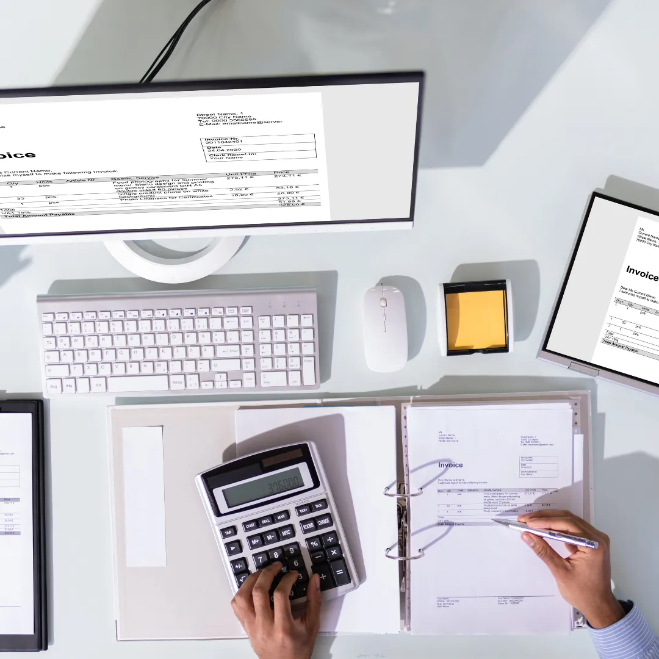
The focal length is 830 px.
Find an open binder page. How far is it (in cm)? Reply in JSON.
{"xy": [352, 494], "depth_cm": 109.1}
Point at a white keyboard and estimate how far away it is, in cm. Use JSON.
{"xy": [179, 342], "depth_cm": 106.7}
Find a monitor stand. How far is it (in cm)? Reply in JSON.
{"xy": [175, 265], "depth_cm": 107.0}
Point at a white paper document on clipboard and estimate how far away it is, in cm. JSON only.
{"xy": [468, 504], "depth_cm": 108.5}
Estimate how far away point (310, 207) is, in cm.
94.9
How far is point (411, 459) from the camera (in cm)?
108.5
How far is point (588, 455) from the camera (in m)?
1.08
